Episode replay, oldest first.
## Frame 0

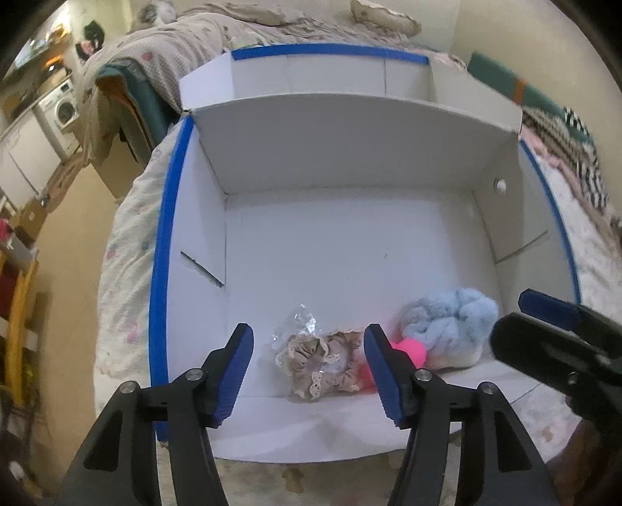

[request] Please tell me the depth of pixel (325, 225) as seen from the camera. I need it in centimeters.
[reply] 24.7 cm.
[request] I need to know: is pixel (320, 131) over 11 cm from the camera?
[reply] Yes.
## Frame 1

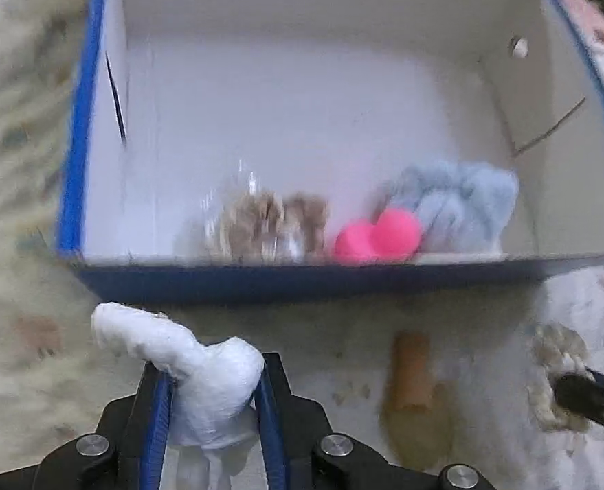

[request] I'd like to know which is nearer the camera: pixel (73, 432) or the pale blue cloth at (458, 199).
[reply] Pixel (73, 432).
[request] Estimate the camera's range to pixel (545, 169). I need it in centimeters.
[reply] 31.0 cm.
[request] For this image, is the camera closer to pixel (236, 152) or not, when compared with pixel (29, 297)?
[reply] No.
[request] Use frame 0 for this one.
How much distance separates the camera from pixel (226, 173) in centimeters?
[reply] 22.0 cm.
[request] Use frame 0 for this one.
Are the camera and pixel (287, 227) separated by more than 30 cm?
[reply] No.
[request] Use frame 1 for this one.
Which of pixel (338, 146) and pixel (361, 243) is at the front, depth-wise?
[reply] Pixel (361, 243).
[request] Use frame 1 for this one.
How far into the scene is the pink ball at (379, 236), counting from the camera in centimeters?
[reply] 24.0 cm.
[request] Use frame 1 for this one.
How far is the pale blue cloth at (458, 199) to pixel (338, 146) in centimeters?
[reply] 9.1 cm.
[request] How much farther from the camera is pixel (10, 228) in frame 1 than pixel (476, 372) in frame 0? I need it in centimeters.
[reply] 4.9 cm.
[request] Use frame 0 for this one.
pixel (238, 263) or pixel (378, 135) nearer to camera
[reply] Pixel (378, 135).
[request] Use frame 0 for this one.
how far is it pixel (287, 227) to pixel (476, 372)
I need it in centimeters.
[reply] 24.0 cm.
